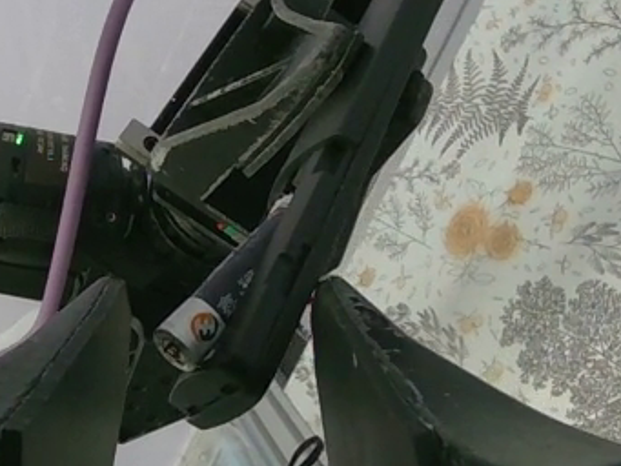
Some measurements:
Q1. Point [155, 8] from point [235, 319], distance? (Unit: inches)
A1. 23.8

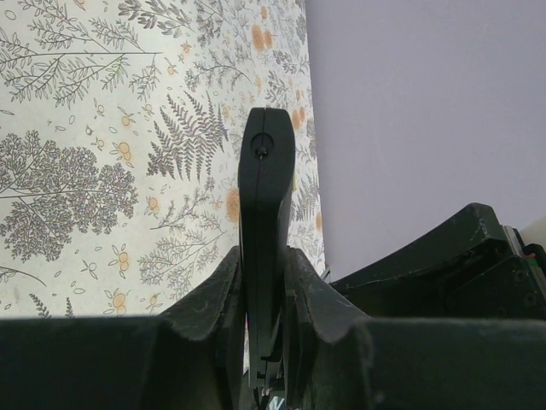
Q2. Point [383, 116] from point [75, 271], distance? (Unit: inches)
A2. 26.1

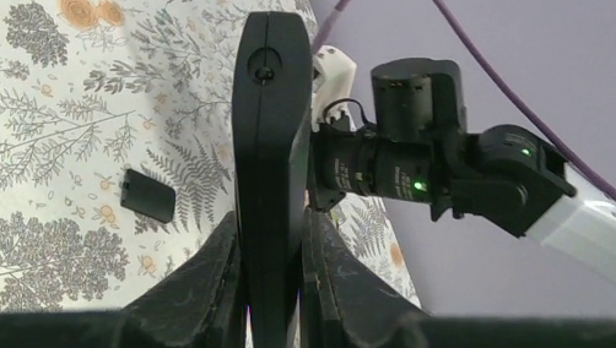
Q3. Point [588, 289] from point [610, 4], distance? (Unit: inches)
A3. 16.4

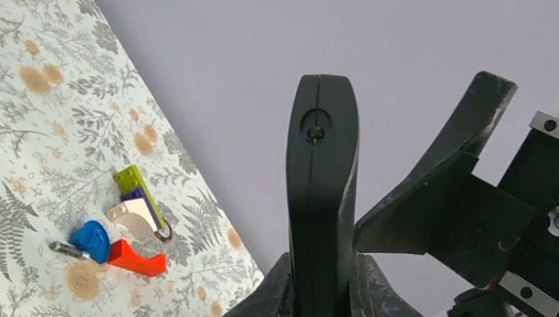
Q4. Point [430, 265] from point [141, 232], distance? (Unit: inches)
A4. 20.5

